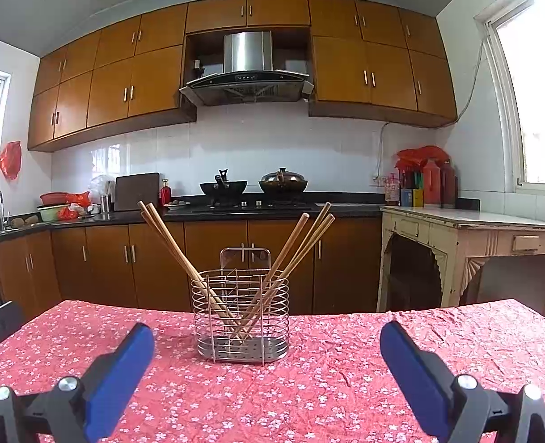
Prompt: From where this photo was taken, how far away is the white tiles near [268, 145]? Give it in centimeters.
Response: 201.5 cm

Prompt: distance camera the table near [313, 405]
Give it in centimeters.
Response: 27.0 cm

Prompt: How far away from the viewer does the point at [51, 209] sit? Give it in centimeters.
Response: 175.3 cm

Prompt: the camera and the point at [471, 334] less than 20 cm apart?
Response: no

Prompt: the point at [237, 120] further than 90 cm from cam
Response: yes

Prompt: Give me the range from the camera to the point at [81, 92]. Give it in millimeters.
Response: 1621 mm

